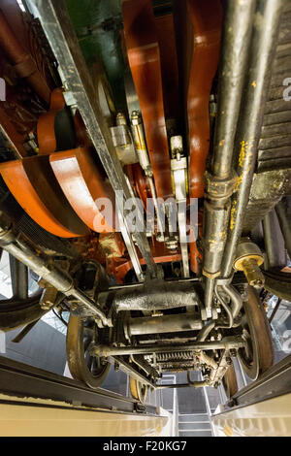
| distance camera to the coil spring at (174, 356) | 294.7 centimeters. |
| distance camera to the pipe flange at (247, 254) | 136.9 centimeters. |
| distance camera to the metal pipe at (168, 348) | 234.2 centimeters. |
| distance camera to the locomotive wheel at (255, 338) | 213.2 centimeters. |
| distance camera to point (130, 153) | 123.8 centimeters. |
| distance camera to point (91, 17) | 119.3 centimeters. |
